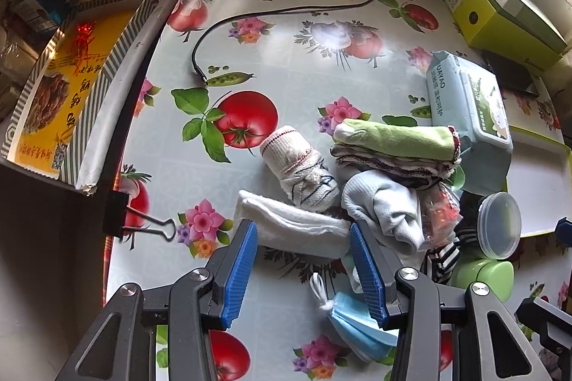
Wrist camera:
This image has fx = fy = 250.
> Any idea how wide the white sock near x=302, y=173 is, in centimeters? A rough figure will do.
about 4 cm
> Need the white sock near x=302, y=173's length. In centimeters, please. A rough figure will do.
about 8 cm
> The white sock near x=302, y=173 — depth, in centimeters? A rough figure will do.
about 21 cm
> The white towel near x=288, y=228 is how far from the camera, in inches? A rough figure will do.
about 8 in
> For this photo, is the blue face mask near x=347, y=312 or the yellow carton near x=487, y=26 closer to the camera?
the blue face mask
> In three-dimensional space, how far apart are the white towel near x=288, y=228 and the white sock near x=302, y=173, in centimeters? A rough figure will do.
about 5 cm
